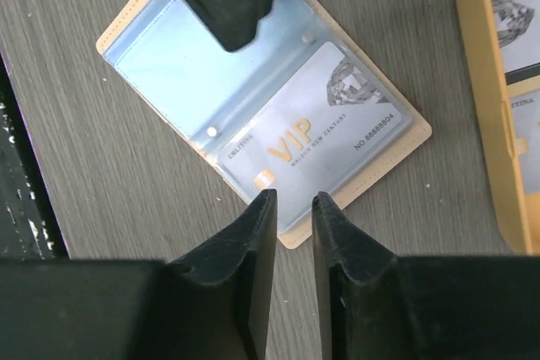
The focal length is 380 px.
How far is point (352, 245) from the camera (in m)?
0.090
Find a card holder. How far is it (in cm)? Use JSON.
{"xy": [284, 108], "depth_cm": 19.5}
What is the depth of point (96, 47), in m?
0.207
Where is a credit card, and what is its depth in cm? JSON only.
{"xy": [331, 118], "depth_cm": 19.2}
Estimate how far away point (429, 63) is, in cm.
19.4
